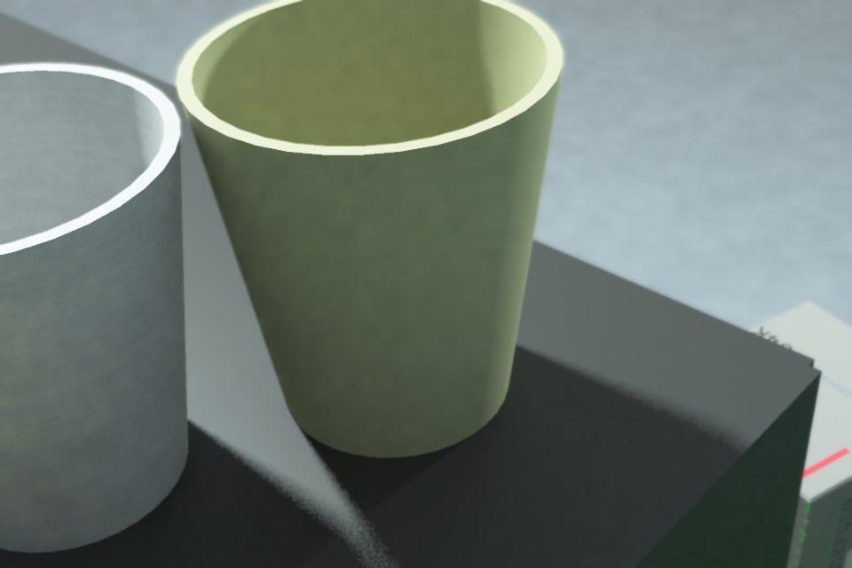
Query: Which one is less deep in the scene, the point at (684,439) or the cup located at (380,229)?
Result: cup located at (380,229)
Query: Need the closer of the point at (701,214) and the point at (566,448) to the camera.
Result: point at (566,448)
Query: Tell me the distance from the viewpoint to the point at (840,290). Measure in centimeters. Round it. Just the number.
Result: 187
Query: What's the distance from my viewpoint to the point at (769,425) in centimeters? Round it. Just the number.
Result: 28
Query: Work out how far the point at (232,514) is from the camera's viewpoint. Measure in centimeters. Round it. Just the number.
Result: 27
Query: Now find how far the point at (701,214) is from the point at (232,514). Measure in centimeters. Round it. Just the number.
Result: 187
Query: Tell me the distance from the viewpoint to the point at (664,493). Measure in centimeters. Round it. Just the number.
Result: 27
